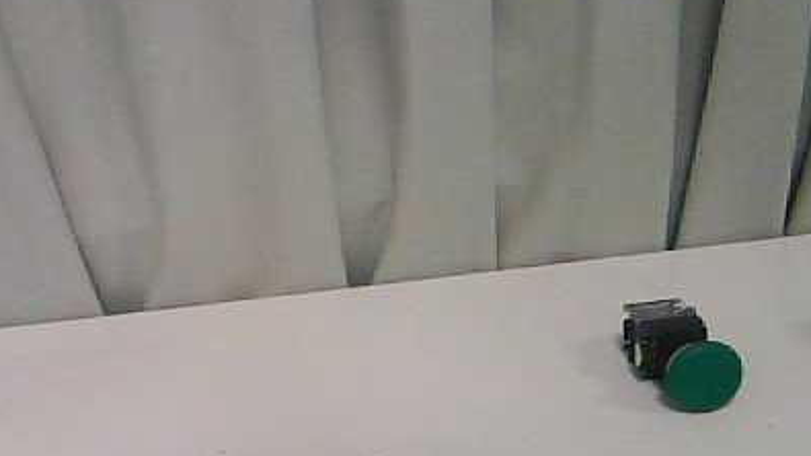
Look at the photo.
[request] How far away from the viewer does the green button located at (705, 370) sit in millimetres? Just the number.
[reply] 500
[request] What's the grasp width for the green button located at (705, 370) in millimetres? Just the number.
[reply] 37
